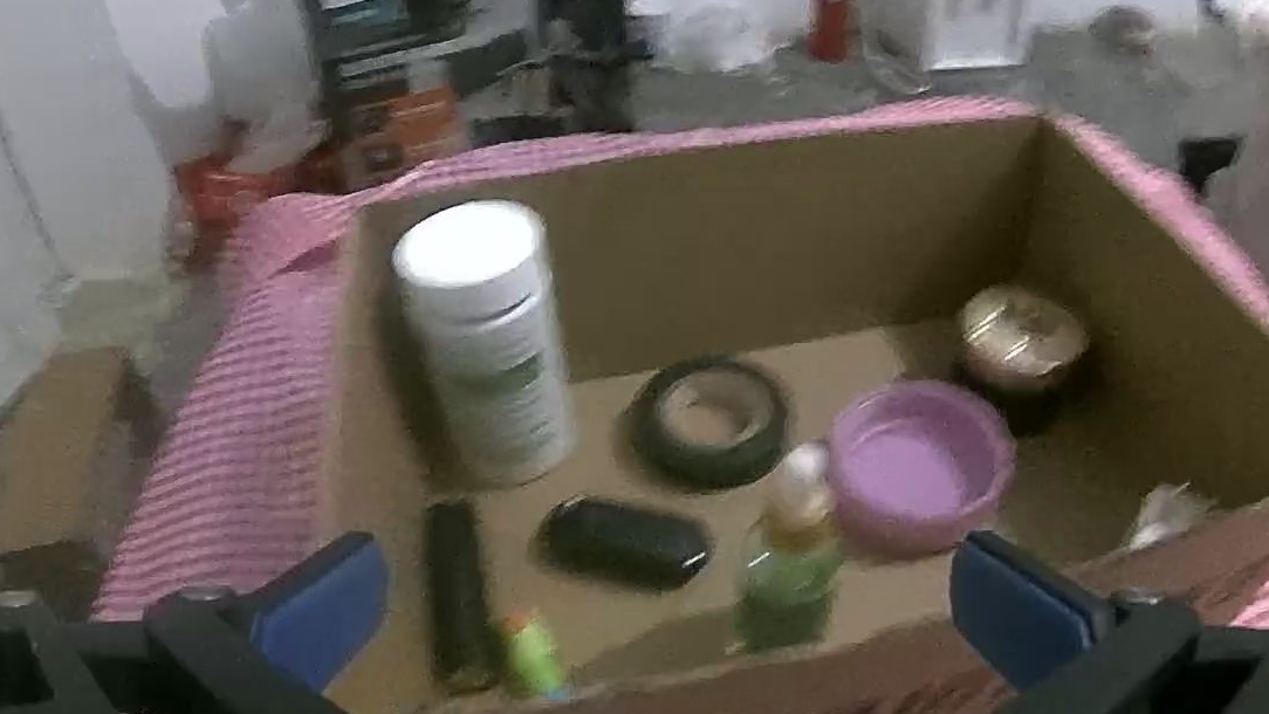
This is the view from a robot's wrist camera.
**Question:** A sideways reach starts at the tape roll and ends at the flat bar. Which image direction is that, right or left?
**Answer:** Left

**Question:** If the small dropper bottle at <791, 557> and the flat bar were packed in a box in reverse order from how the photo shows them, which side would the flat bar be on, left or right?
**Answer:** Right

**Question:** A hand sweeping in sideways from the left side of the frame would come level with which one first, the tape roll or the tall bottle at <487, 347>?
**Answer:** The tall bottle

